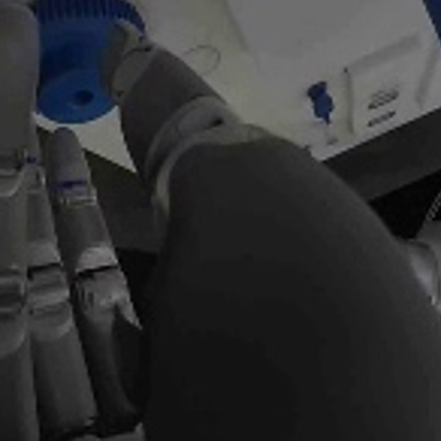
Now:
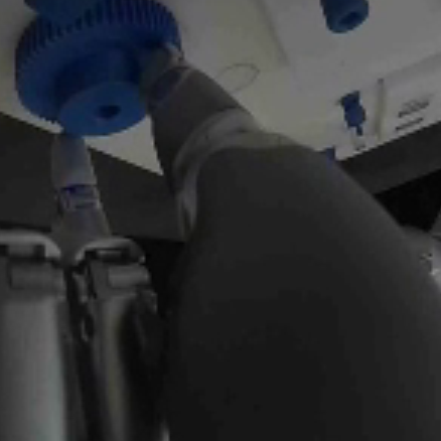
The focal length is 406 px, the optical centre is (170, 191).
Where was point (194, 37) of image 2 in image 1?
[155, 17]
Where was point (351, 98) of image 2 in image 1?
[318, 88]
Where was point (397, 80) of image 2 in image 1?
[361, 68]
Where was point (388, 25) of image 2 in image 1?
out of view
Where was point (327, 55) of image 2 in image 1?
[282, 32]
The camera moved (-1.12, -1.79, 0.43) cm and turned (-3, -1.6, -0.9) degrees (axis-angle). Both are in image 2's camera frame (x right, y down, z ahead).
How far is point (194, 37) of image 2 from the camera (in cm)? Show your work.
Same point in image 1: (155, 17)
Lens distortion: too large to triangulate
Estimated depth ≈ 15.1 cm
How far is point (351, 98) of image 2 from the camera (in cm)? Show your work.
Same point in image 1: (318, 88)
Lens distortion: too large to triangulate
Estimated depth ≈ 23.6 cm
